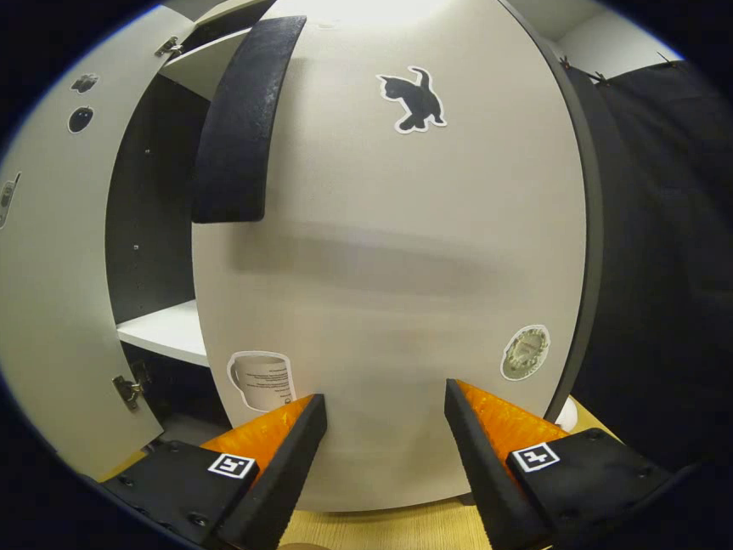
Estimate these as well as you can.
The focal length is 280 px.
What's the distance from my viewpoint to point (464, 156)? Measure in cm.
13.6

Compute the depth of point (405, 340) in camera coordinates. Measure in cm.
15.1

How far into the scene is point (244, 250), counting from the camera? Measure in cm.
13.6

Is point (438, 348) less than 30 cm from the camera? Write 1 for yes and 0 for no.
1

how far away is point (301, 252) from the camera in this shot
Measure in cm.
13.9

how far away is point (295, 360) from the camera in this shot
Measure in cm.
14.8

